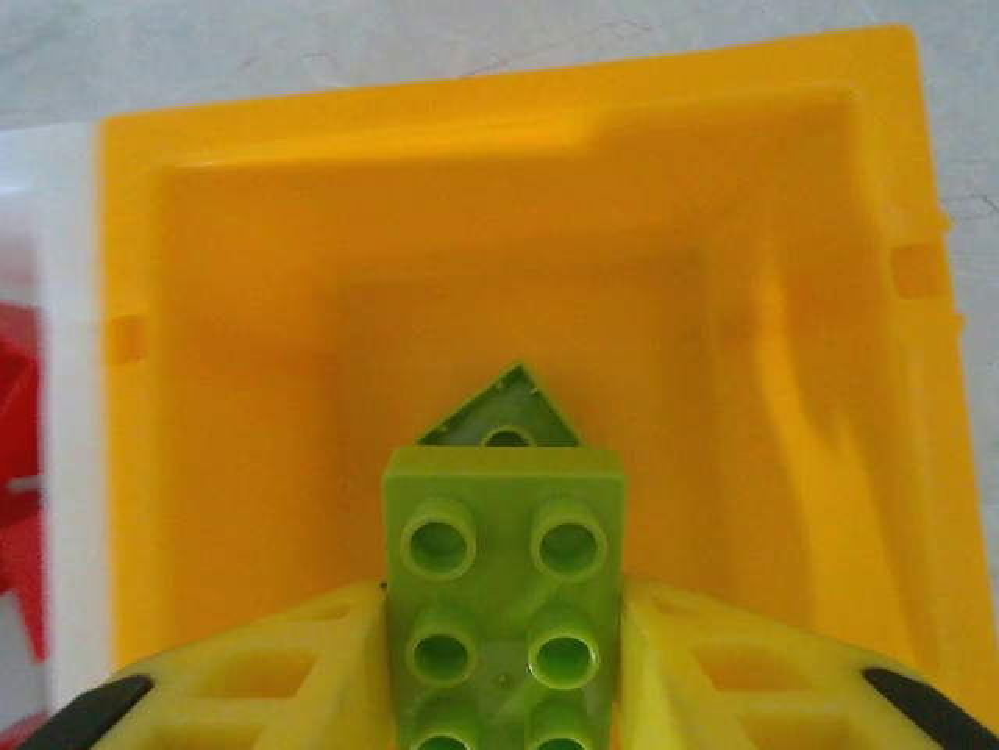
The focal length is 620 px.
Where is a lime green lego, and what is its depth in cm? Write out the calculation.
Pixel: (503, 602)
Endpoints: (387, 597), (618, 597)
Size in the image = 618 - 387 = 231 px
True size ≈ 3.1 cm
Distance = focal length × true size / size in the image = 620 × 3.1 / 231 = 8.3 cm
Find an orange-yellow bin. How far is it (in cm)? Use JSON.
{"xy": [234, 314], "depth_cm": 11.0}
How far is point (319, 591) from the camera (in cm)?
13.8
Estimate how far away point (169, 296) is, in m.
0.091
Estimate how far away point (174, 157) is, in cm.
9.1
